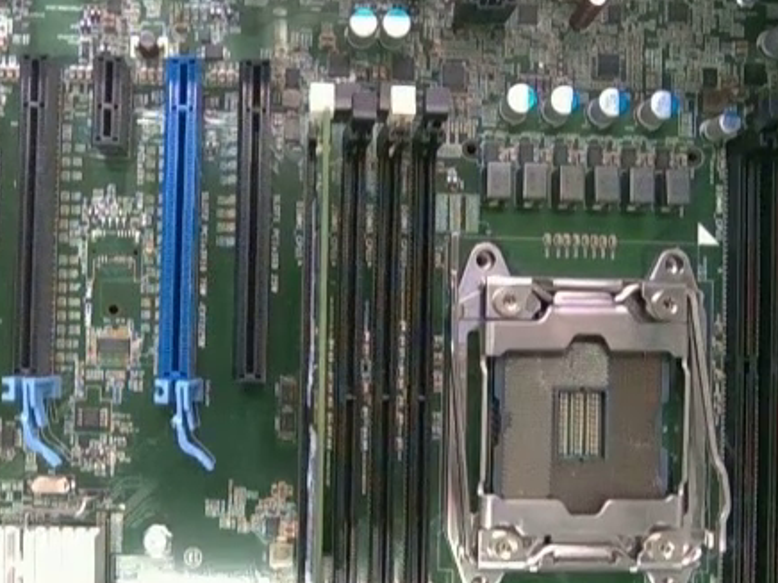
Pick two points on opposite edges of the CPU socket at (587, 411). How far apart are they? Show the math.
Physical size ~ 8.3 cm
Edges: (587, 280), (587, 569)
Size in the image = 569 - 280 = 289 px
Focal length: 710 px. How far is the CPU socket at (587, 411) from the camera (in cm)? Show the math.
Distance from the camera = focal length * physical size / size in the image = 710 * 8.3 / 289 = 20.4 cm
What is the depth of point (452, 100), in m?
0.21
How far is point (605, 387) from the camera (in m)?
0.20
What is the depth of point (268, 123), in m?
0.20
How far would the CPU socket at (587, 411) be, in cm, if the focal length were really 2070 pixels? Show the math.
Distance from the camera = focal length * physical size / size in the image = 2070 * 8.3 / 289 = 59.4 cm
